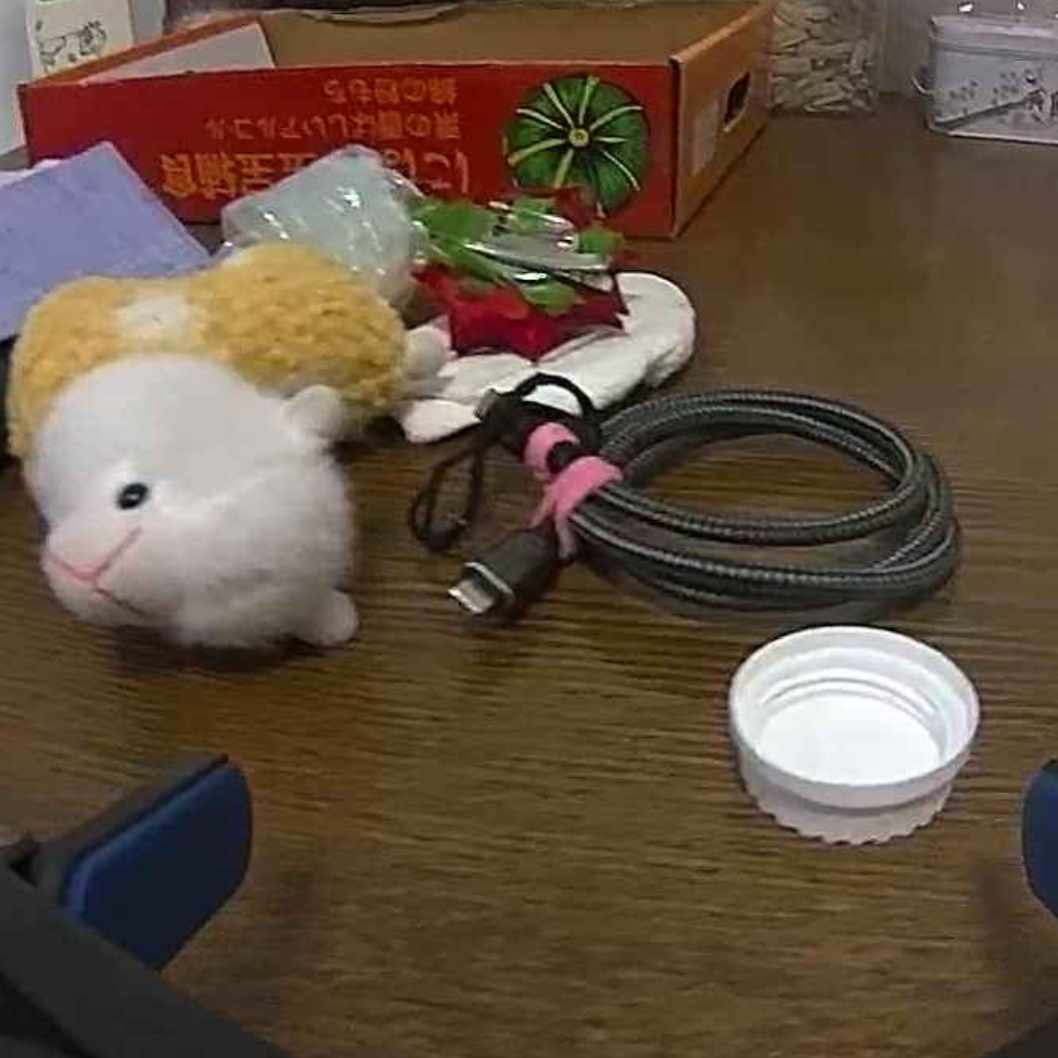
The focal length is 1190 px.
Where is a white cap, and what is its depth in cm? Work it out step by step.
Pixel: (854, 745)
Edges: (729, 735), (977, 735)
Size in pixels = 977 - 729 = 248 px
True size ≈ 4.0 cm
Depth = focal length · true size / size in pixels = 1190 · 4.0 / 248 = 19.2 cm
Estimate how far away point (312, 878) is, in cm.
18.0
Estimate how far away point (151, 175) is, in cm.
49.5
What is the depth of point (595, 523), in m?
0.24
